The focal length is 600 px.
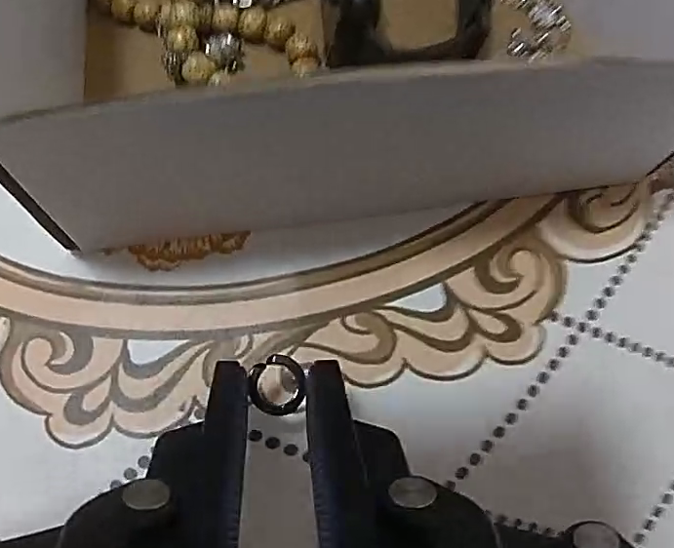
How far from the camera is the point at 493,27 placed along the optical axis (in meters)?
0.18

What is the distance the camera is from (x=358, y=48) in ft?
0.50

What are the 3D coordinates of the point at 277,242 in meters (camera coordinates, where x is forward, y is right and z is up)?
(0.158, -0.016, 0.008)

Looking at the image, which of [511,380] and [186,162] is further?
[511,380]

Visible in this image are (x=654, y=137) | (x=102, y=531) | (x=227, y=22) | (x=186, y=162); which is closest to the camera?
(x=102, y=531)

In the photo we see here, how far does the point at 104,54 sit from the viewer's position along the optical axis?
165 millimetres

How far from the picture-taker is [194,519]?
0.243 feet

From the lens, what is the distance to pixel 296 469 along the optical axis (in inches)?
5.63

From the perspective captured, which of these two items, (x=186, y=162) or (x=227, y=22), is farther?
(x=227, y=22)

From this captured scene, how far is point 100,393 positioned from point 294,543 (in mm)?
61

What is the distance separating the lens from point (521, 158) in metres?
0.14

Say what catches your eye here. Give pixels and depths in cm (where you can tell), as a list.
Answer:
- white cardboard box (366, 136): 11.5 cm
- small dark ring (275, 386)

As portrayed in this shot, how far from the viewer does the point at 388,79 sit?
0.10m

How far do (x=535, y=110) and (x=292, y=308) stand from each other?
7.7 centimetres

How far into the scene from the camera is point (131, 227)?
14.1cm

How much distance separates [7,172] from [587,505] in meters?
0.16

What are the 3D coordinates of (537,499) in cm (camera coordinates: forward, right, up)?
(14.6, 5.4, -6.0)

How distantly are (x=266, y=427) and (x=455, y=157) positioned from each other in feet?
0.26
